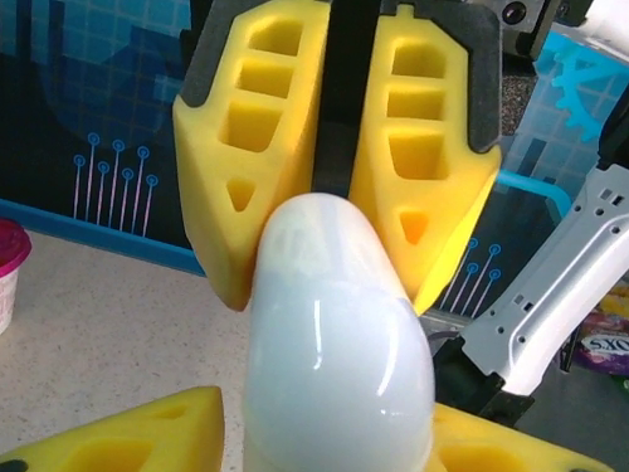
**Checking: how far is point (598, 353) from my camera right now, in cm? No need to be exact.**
74 cm.

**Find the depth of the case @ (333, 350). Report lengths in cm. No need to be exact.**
6 cm.

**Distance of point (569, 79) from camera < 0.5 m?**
No.

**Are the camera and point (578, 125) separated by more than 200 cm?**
No.

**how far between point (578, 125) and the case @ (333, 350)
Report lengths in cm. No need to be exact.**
72 cm.

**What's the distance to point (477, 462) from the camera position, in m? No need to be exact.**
0.07 m.

